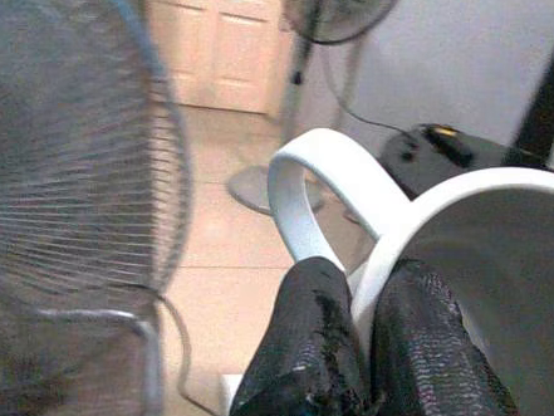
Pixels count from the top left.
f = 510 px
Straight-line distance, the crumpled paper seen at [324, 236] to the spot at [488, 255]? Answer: can't see any crumpled paper
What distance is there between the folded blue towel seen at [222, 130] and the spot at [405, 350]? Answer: folded blue towel not visible
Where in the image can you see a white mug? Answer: [545, 357]
